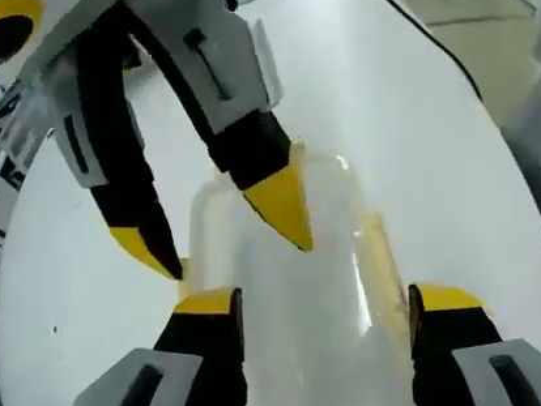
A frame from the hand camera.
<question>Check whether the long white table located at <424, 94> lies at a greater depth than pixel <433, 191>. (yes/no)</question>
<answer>yes</answer>
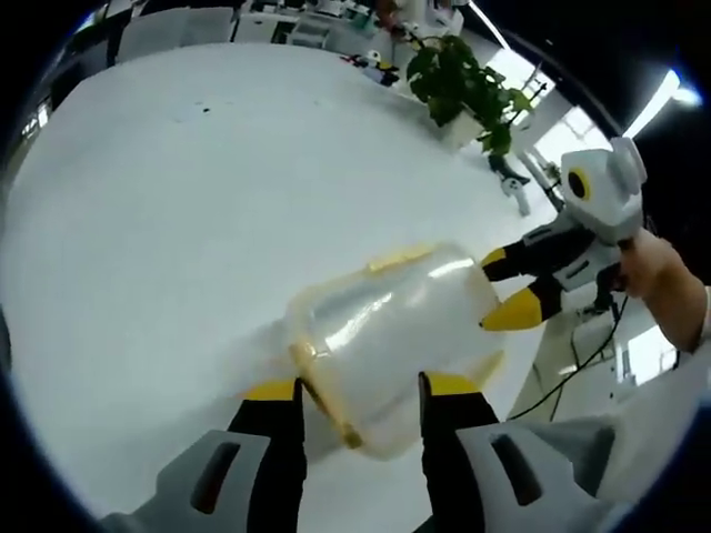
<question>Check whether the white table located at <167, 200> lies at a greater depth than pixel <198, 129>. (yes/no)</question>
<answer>no</answer>
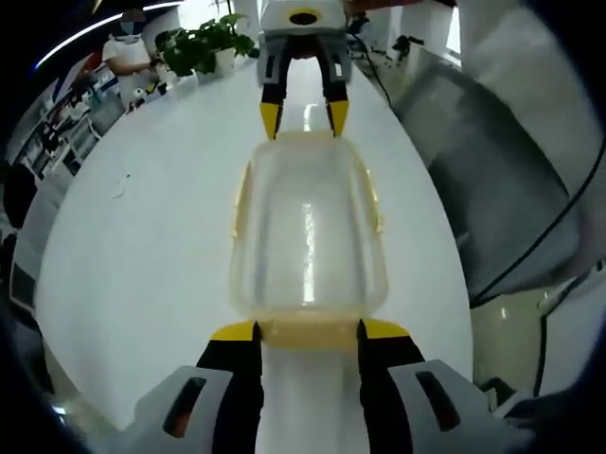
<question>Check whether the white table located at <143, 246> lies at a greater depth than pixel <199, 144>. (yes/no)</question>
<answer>no</answer>
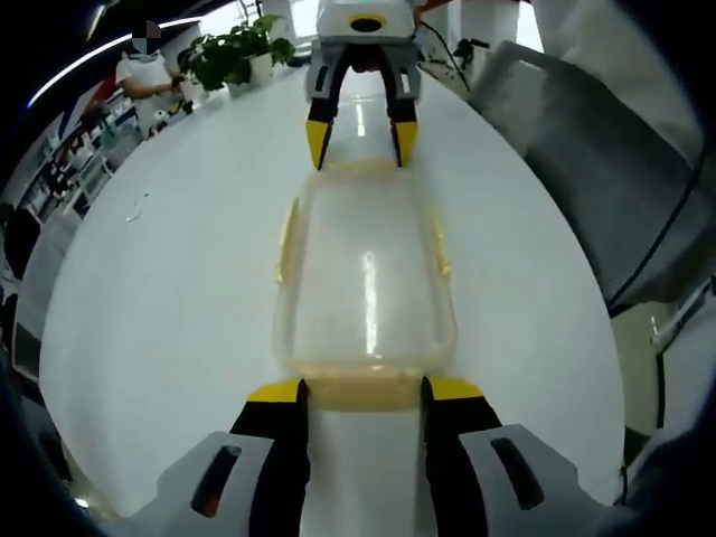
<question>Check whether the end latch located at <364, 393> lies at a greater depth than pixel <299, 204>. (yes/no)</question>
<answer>no</answer>
